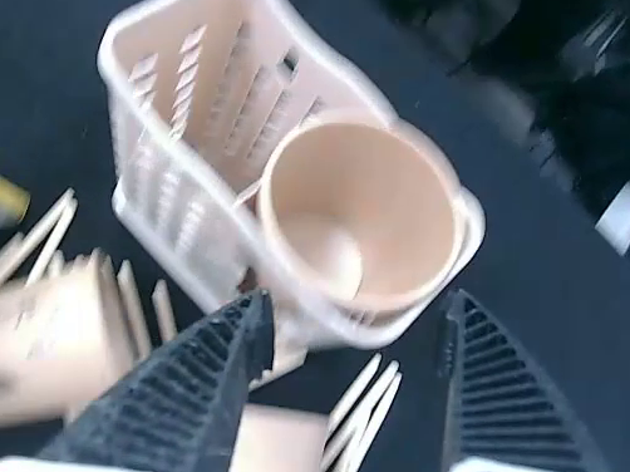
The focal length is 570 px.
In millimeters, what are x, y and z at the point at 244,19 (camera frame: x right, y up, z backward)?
(-30, 93, -240)

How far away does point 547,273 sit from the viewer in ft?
1.335

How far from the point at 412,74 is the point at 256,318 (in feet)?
1.076

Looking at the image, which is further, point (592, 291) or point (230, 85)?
point (592, 291)

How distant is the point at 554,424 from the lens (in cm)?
8.9

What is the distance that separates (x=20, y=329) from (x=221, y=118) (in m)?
0.142

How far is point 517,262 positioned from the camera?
1.316 feet

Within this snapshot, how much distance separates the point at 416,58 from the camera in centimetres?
41.4

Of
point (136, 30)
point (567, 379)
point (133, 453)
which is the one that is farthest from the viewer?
point (567, 379)

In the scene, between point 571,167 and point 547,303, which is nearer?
point 547,303

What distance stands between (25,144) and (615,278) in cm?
40.6

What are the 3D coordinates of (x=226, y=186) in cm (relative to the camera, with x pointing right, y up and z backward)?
(-5.6, 3.1, -35.7)

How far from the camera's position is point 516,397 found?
95mm

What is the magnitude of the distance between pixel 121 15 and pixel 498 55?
78.3 centimetres

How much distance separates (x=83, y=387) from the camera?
0.866ft

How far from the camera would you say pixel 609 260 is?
425 millimetres

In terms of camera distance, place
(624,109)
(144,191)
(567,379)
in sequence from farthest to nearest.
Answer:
1. (624,109)
2. (567,379)
3. (144,191)

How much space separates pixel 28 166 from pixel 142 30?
149 mm

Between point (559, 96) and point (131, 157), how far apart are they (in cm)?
88.9

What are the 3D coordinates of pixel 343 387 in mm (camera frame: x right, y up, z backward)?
(17, -91, -346)

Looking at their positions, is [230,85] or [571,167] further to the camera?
[571,167]

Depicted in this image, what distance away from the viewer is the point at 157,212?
0.280m

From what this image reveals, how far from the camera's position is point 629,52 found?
3.253 ft
